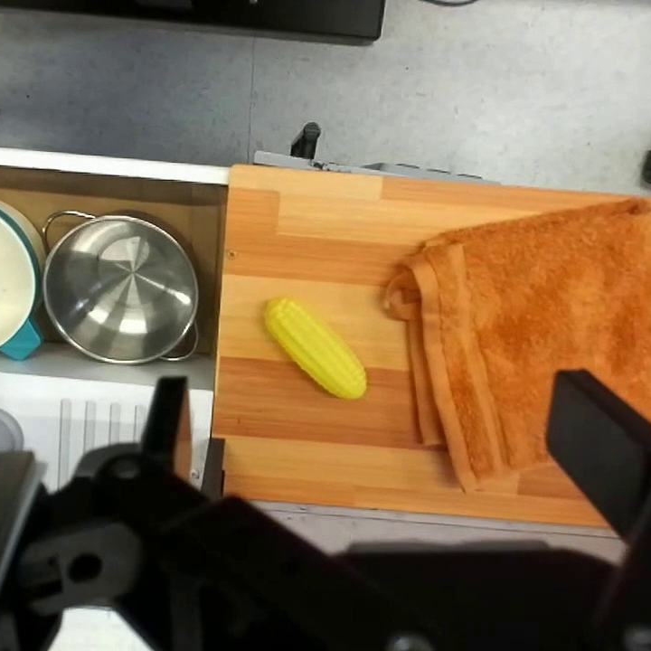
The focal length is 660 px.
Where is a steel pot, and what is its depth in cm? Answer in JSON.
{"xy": [121, 290], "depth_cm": 53.7}
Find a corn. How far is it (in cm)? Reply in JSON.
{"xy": [316, 349], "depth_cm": 45.5}
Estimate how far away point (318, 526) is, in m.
0.485
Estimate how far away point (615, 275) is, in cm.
45.3
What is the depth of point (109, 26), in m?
0.983
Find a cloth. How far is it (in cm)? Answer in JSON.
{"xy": [563, 306], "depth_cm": 45.8}
